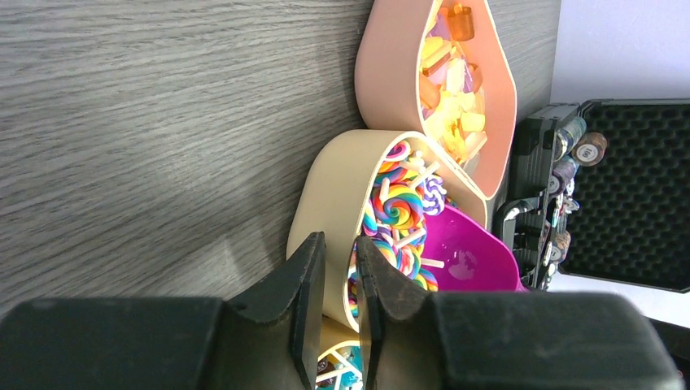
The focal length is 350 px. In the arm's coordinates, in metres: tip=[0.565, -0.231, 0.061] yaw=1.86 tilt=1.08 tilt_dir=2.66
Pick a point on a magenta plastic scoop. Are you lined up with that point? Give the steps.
Magenta plastic scoop: pixel (480, 270)
Going straight down, the gripper lands at: (336, 238)
Gap right in the image ≈ 0.154 m
Gap up in the image ≈ -0.060 m
Image right, in the arm's axes = (cos(yaw), sin(yaw)) = (cos(1.86), sin(1.86)) = (-0.285, 0.958)
Image up, in the arm's axes = (-sin(yaw), cos(yaw)) = (-0.958, -0.285)
Move = gap right × image right + gap up × image up = 0.154 × (-0.285, 0.958) + (-0.060) × (-0.958, -0.285) = (0.014, 0.165) m
Target = tip + move = (0.565, -0.231) + (0.014, 0.165) = (0.579, -0.066) m
Length of the move = √(0.014² + 0.165²) = 0.166 m
Lined up (within 0.02 m)? 0.166 ≥ 0.02, so no
